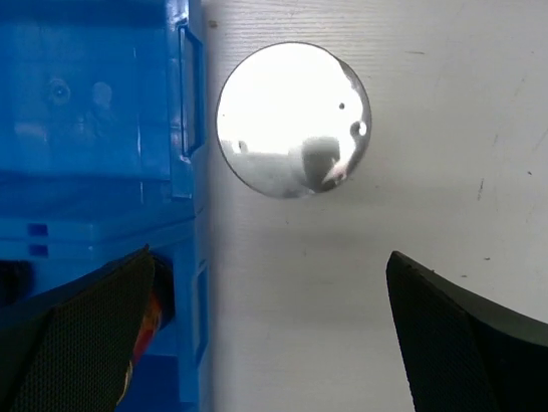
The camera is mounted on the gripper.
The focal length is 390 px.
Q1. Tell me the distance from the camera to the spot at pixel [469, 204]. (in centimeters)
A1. roughly 29.3 cm

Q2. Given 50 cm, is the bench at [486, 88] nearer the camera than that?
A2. yes

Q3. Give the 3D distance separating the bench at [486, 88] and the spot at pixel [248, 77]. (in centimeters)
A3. roughly 21.1 cm

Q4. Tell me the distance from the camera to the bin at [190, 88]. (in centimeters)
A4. roughly 24.4 cm

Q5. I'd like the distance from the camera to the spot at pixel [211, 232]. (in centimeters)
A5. roughly 31.3 cm

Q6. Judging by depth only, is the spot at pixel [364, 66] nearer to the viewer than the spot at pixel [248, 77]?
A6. no

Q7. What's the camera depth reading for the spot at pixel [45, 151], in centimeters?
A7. roughly 30.5 cm

